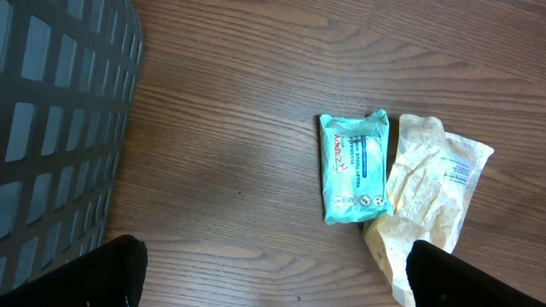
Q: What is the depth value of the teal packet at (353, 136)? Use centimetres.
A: I'd estimate 30.6 centimetres.
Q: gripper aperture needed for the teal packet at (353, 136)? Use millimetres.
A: About 70 millimetres across.
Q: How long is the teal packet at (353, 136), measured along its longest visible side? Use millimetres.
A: It's 119 millimetres long.
